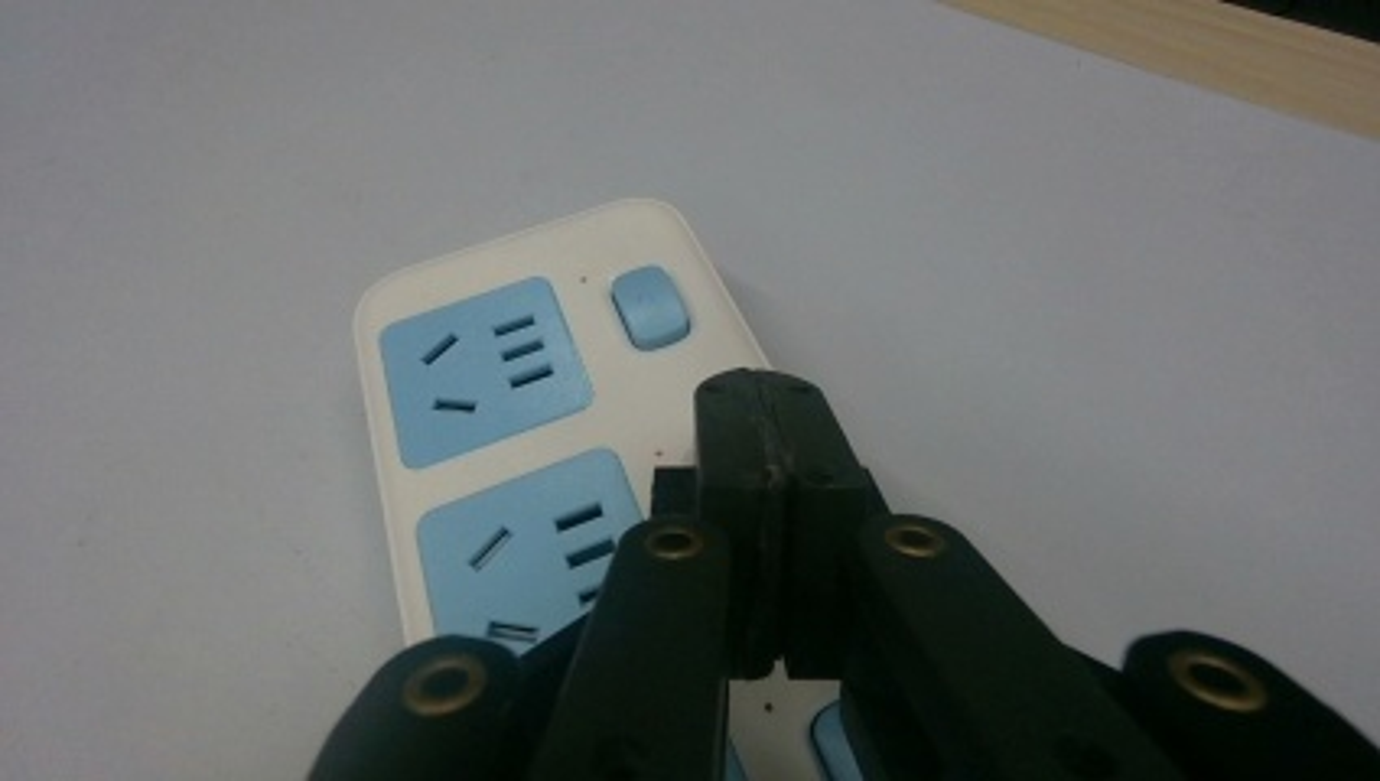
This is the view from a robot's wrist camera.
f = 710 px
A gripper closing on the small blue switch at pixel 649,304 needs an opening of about 11 mm.
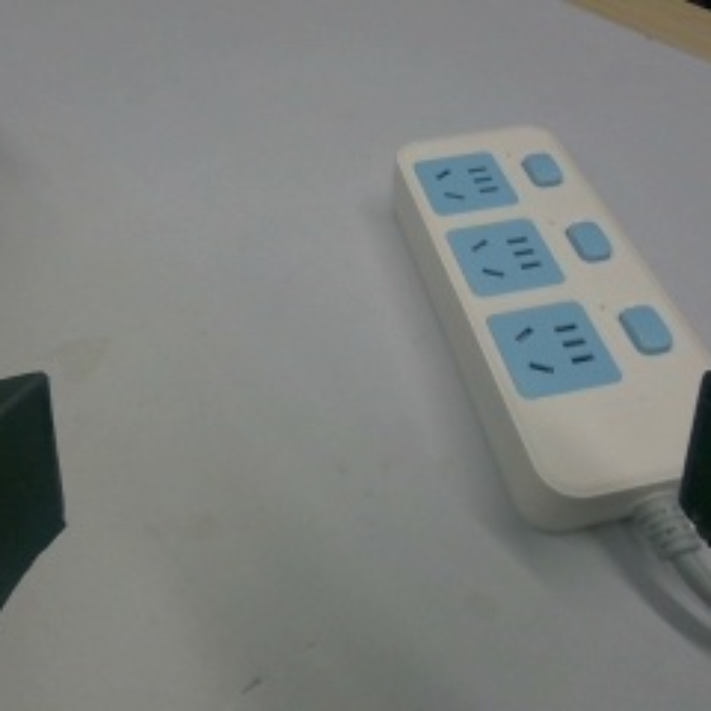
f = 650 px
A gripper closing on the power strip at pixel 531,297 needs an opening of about 73 mm.
